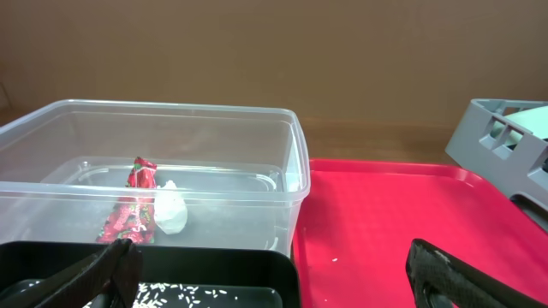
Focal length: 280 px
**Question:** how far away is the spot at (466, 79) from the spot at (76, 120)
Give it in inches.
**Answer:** 28.5

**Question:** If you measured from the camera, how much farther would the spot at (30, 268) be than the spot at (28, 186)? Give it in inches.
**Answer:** 1.5

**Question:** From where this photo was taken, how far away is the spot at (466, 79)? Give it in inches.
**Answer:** 23.3

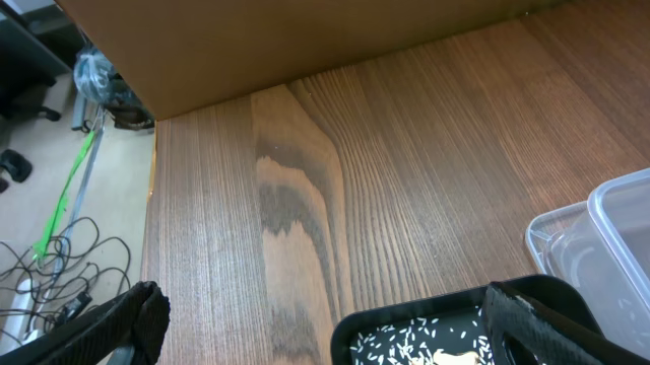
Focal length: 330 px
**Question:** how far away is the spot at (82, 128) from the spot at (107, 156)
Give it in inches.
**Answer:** 11.0

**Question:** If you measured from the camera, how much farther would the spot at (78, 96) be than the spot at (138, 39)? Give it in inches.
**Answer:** 56.3

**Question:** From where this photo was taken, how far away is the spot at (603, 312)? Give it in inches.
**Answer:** 10.1

